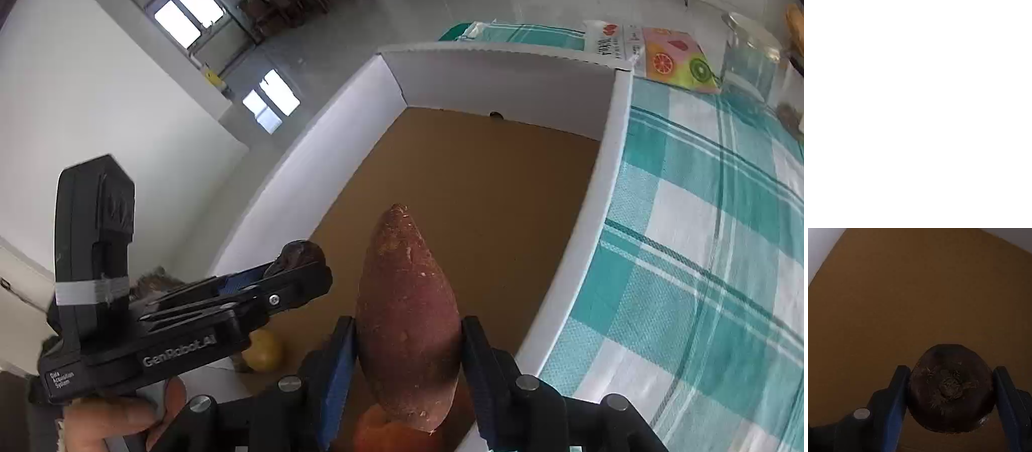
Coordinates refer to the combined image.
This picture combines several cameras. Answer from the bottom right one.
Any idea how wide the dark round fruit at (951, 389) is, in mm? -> About 38 mm, judging by the image.
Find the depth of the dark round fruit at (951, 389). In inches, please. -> Somewhere near 3.4 in.
